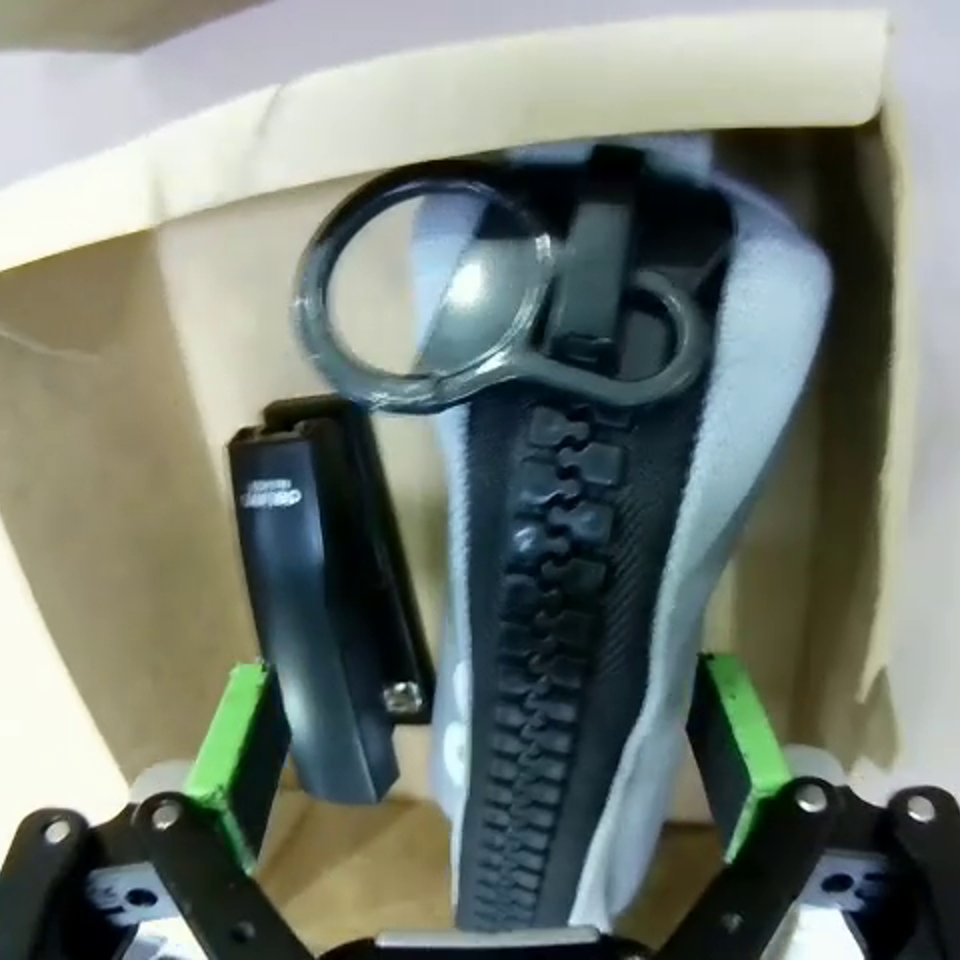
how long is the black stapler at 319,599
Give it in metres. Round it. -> 0.12 metres
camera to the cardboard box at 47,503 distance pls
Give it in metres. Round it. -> 0.16 metres
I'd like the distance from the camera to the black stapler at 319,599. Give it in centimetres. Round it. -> 19 centimetres
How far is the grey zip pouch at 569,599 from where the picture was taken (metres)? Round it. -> 0.10 metres
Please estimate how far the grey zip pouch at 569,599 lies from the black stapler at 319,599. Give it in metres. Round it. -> 0.10 metres
